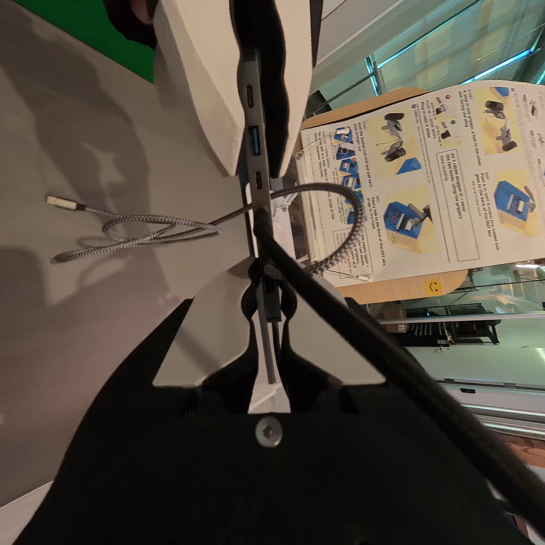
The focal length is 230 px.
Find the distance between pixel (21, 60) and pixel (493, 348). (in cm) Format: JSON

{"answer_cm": 541.8}

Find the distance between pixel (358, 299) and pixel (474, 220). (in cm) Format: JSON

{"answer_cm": 20.4}

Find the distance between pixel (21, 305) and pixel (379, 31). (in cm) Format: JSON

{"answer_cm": 380.8}

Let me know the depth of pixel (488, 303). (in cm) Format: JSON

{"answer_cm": 389.9}

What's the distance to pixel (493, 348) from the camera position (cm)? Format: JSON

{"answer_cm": 373.7}

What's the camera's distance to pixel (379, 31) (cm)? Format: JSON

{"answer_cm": 251.6}

